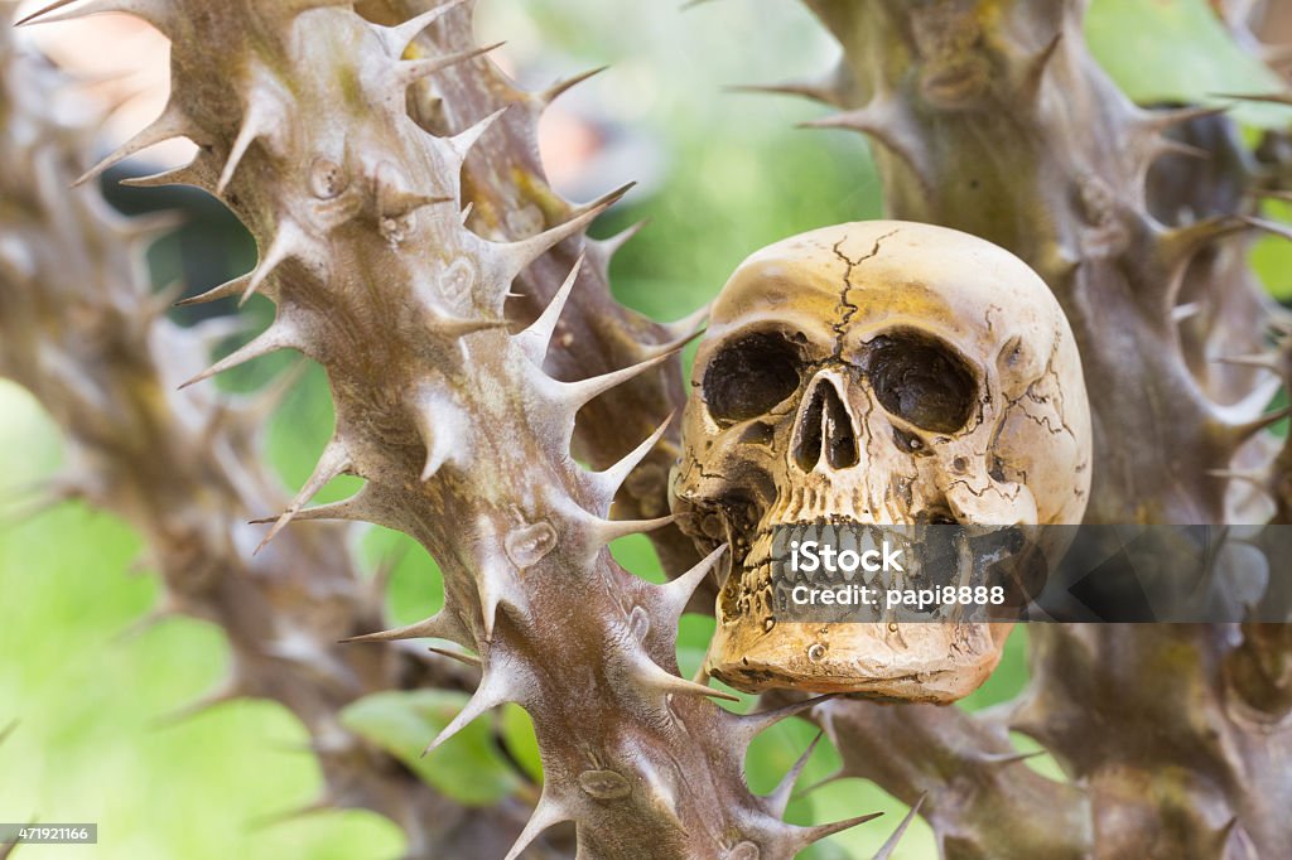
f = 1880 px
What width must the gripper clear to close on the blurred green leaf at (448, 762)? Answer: 1 inch.
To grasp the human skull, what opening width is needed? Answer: 3 inches.
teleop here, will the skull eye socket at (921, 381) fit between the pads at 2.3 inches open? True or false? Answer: True.
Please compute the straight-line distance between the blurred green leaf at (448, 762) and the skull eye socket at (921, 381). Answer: 6 inches.
